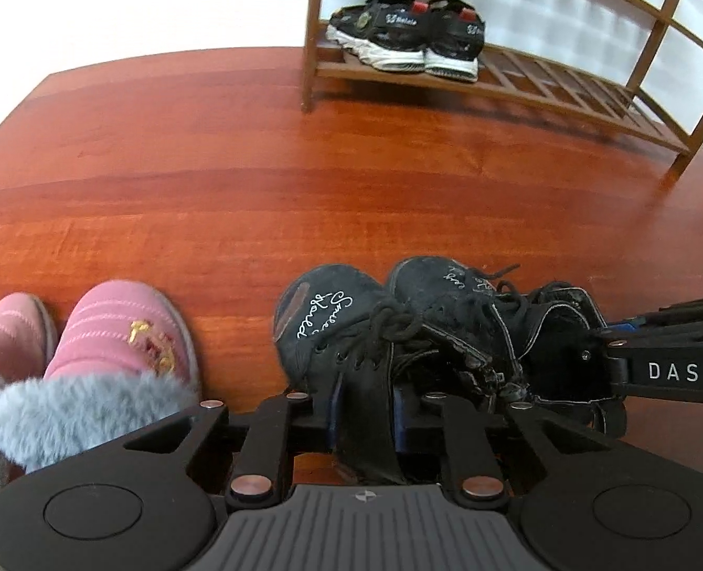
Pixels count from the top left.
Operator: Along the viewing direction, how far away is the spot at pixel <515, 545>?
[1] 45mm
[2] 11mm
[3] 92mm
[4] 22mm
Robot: 1
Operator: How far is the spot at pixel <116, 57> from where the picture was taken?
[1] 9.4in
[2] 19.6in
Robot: 2
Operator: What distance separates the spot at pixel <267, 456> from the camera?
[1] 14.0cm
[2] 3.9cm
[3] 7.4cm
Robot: 3
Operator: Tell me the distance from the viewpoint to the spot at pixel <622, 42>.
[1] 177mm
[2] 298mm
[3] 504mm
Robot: 3
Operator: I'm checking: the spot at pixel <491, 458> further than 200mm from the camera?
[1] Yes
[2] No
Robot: 2
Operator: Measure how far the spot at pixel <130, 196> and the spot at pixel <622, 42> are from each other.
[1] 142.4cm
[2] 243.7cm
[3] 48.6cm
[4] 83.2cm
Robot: 4
